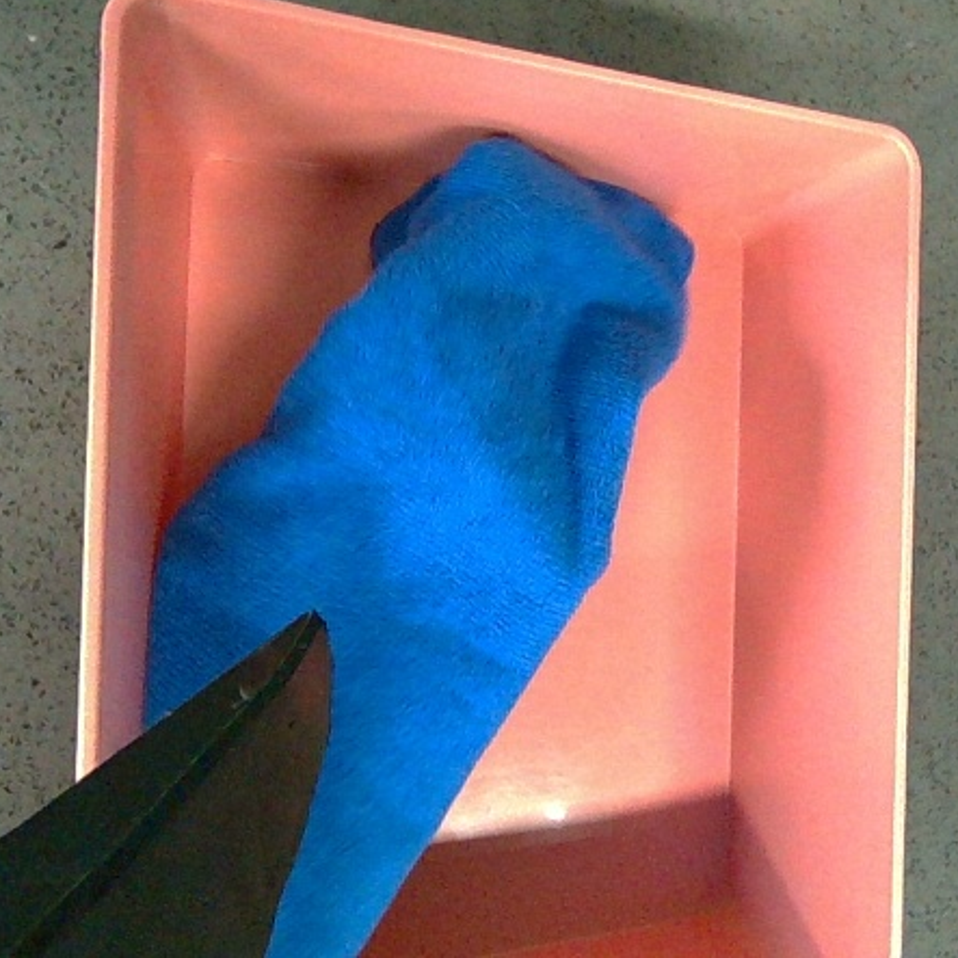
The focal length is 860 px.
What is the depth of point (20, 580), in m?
0.286
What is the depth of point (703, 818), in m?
0.369
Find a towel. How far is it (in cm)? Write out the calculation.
Location: (455, 507)
Edge pixels: (249, 446), (554, 641)
Span in the image = sqrt((554 - 249)**2 + (641 - 446)**2) = 362 px
Real span ~ 11.1 cm
Depth = focal length * real span / span in the image = 860 * 11.1 / 362 = 26.4 cm
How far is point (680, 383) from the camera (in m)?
0.373
